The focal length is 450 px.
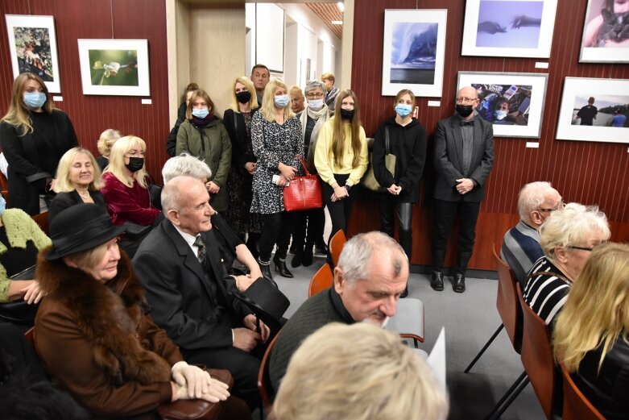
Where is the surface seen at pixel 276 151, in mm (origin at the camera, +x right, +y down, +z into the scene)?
(-356, -546, 4191)

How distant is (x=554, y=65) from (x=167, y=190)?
3814 millimetres

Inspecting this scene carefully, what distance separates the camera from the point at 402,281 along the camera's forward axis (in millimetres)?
1597

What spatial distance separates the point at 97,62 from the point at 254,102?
1.97 m

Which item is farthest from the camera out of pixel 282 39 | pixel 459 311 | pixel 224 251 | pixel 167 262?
pixel 282 39

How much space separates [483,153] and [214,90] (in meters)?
3.04

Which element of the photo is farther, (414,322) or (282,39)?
(282,39)

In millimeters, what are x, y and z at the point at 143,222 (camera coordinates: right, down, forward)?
(-1348, 95, 3518)

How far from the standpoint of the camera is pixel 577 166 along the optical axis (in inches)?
173

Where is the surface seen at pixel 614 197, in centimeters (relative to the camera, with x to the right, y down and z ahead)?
(297, -12, 441)

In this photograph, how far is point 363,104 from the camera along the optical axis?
455cm

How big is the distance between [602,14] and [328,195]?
9.75 feet

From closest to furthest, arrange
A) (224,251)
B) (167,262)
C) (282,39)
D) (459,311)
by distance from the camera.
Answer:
1. (167,262)
2. (224,251)
3. (459,311)
4. (282,39)

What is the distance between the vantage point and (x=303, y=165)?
14.1 ft

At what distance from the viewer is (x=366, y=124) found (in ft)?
15.1

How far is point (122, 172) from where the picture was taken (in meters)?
3.56

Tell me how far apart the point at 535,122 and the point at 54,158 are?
453cm

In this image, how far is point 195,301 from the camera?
218 cm

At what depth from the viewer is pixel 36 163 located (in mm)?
3930

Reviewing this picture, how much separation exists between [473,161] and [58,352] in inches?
148

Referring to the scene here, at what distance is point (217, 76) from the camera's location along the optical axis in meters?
5.12

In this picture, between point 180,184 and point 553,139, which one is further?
point 553,139

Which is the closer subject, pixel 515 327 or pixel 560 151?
pixel 515 327
